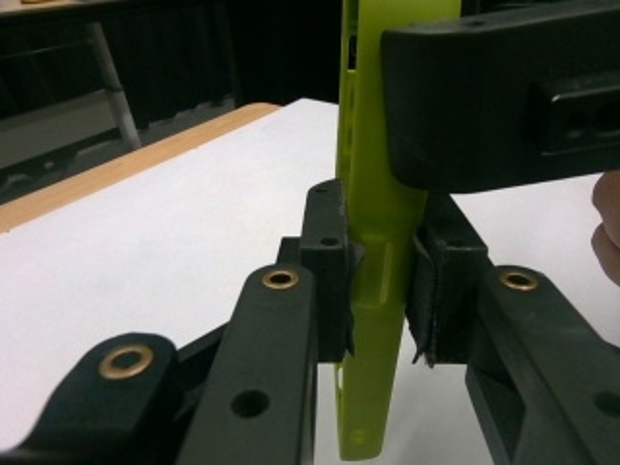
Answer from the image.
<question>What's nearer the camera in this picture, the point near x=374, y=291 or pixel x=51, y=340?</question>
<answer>point near x=374, y=291</answer>
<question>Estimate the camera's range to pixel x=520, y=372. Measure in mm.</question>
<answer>58</answer>
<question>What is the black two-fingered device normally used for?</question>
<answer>Gripping and holding objects</answer>
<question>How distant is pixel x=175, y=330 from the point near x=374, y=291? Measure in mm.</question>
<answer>199</answer>
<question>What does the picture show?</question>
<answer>A black robotic gripper holds a long yellow-green plastic object over a white surface with a wooden edge.</answer>
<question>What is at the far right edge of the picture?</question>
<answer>Part of a person's hand</answer>
